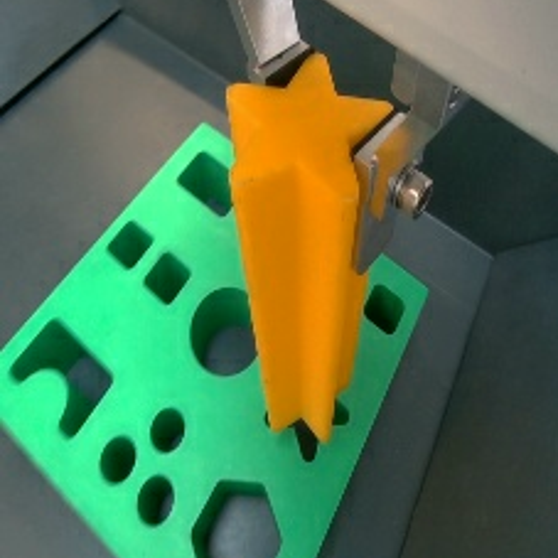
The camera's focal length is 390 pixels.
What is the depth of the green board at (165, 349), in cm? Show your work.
Physical span ≈ 22.9 cm
Edges: (67, 276), (345, 482)
Span in the image = √((345 − 67)² + (482 − 276)²) = 346 px
Distance = focal length × physical span ÷ span in the image = 390 × 22.9 ÷ 346 = 25.8 cm
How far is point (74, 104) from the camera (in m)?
0.417
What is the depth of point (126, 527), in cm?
22.4
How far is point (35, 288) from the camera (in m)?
0.332
